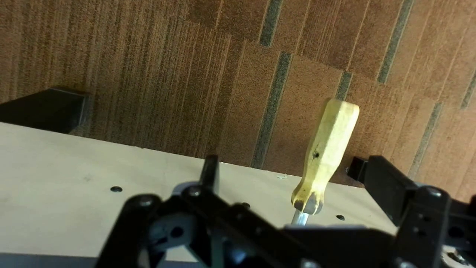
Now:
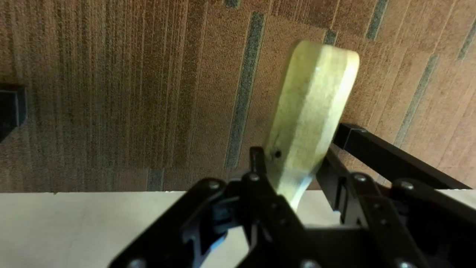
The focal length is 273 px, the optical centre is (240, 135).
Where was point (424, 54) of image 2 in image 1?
[430, 100]
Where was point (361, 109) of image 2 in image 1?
[373, 145]
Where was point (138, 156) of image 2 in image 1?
hidden
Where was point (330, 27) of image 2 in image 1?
[346, 69]
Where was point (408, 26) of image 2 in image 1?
[414, 74]
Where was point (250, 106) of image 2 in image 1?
[273, 131]
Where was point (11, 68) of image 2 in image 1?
[82, 78]
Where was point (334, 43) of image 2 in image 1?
[349, 83]
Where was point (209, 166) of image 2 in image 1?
hidden
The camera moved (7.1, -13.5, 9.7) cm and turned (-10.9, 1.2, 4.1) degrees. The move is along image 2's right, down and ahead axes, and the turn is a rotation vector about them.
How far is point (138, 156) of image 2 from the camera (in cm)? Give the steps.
Same point in image 1: hidden, so can't triangulate
Depth ≈ 99.7 cm
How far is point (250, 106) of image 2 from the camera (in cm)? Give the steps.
Same point in image 1: (273, 131)
Lens distortion: small
Corrected for the turn = (273, 131) rotated by (10.9, -1.2, -4.1) degrees = (266, 76)
Parallax in y = 76 - 106 = -30 px
Pixels from centre = 76 - 135 = -59 px
Depth = (focal length · move down - pixels from centre · move ahead) / parallax = (273 · (-13.5) - (-59) · 9.7) / (-30) = (-3685.5 - (-572.3)) / (-30) = -3113.2 / (-30) = 103.8 cm
